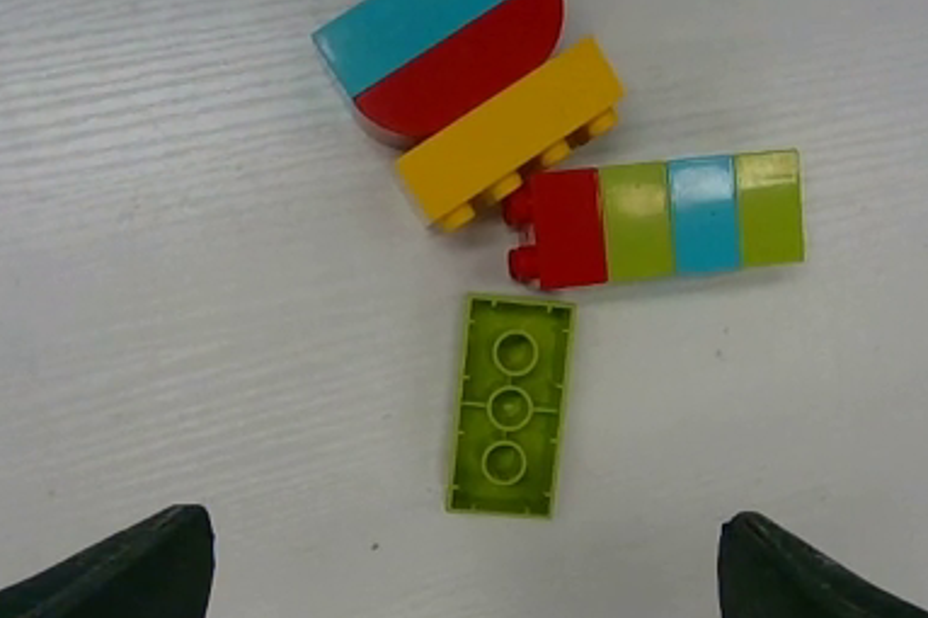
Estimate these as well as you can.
Operator: On which side of the narrow green brick at [514, 359] does the gripper appear in the picture, right or left?
a) right
b) left
Robot: b) left
Operator: Tell me if the yellow brick at [563, 103] is on the left or right side of the fingertips as seen in the image.
a) right
b) left
Robot: a) right
Operator: On screen, must the yellow brick at [563, 103] move down or up to reach the narrow green brick at [514, 359]?
a) up
b) down
Robot: b) down
Operator: Advancing 20 centimeters: do the gripper fingertips stop short of the narrow green brick at [514, 359]?
a) No
b) Yes
Robot: a) No
